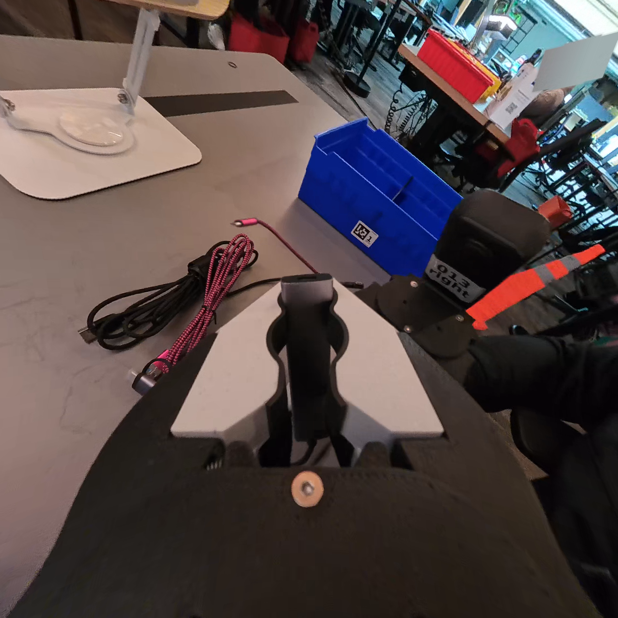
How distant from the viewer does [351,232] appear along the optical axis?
440 mm

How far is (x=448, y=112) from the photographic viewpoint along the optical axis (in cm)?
145.1

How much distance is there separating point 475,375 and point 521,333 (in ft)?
7.178

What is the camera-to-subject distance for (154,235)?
0.990 feet

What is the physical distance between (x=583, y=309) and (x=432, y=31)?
8.163 feet

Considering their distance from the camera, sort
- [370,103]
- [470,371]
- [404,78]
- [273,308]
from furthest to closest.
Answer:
[370,103] → [404,78] → [470,371] → [273,308]

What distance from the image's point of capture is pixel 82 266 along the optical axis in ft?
0.829

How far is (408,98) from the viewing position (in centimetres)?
398.4

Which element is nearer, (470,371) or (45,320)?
(45,320)

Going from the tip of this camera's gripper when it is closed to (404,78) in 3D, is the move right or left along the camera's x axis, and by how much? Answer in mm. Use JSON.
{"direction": "right", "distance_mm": 562}

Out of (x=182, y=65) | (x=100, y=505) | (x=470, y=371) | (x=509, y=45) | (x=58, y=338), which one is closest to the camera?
(x=100, y=505)

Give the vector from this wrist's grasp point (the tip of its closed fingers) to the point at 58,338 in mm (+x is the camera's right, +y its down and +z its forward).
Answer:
(-211, 40, 66)

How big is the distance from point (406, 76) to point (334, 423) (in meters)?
2.089

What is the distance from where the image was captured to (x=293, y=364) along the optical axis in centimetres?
11.8

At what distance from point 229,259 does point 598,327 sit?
3.208 meters

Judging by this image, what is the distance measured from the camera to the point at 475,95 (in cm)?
134.4

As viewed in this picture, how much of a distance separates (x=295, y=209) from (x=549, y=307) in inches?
123.46

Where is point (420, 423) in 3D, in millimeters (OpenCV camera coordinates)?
(28, 29, 65)

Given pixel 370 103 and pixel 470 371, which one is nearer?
pixel 470 371

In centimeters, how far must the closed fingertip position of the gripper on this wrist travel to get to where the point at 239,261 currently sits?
20.1

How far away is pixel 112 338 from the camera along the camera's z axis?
22.6 centimetres

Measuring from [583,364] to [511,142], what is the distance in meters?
2.243

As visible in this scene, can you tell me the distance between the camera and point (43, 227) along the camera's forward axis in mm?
255

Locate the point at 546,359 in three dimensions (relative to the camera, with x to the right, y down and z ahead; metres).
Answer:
(0.308, 0.065, 0.337)

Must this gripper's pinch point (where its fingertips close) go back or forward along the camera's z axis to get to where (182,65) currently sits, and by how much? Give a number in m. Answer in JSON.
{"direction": "forward", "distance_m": 0.351}

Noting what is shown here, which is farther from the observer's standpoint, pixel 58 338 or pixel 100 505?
pixel 58 338

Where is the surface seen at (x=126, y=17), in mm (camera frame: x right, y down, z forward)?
(-1282, -2052, 1824)
